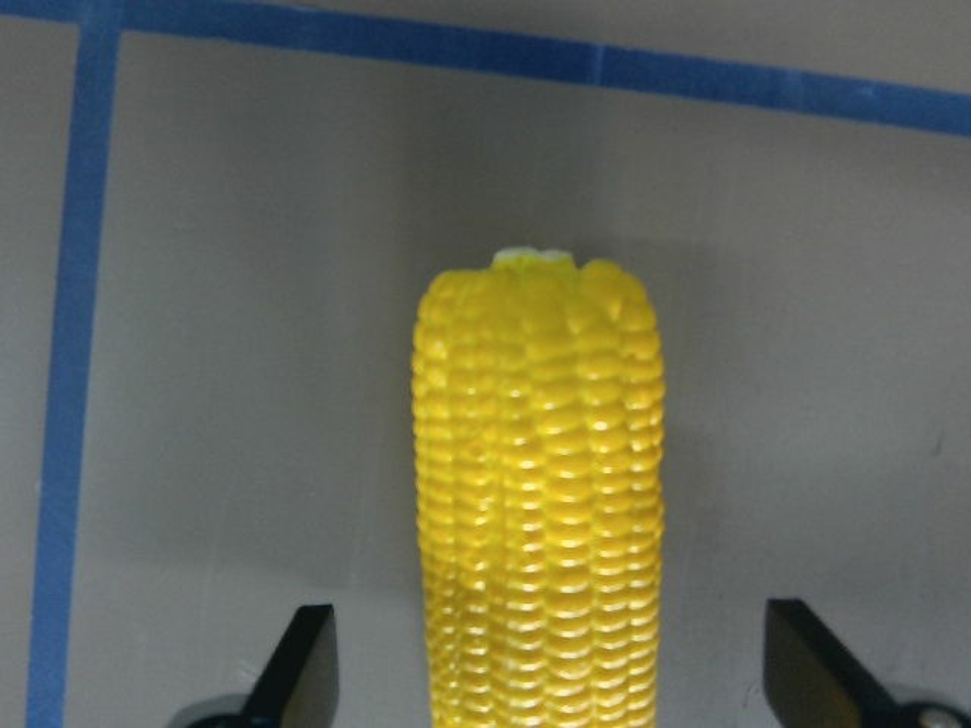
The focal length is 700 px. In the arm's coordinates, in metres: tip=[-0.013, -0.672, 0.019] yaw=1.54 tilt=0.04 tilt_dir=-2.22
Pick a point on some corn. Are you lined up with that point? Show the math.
Corn: pixel (537, 385)
Where the gripper would land: (544, 618)
Gap right in the picture ≈ -0.003 m
Gap up in the picture ≈ 0.058 m
Picture right, in the arm's axes = (cos(yaw), sin(yaw)) = (cos(1.54), sin(1.54)) = (0.031, 1.000)
Picture up, in the arm's axes = (-sin(yaw), cos(yaw)) = (-1.000, 0.031)
Move = gap right × picture right + gap up × picture up = -0.003 × (0.031, 1.000) + 0.058 × (-1.000, 0.031) = (-0.058, -0.001) m
New position = tip + move = (-0.013, -0.672) + (-0.058, -0.001) = (-0.071, -0.673) m
Distance to move = √((-0.058)² + (-0.001)²) = 0.058 m
Lined up (within 0.02 m)? 0.058 ≥ 0.02, so no
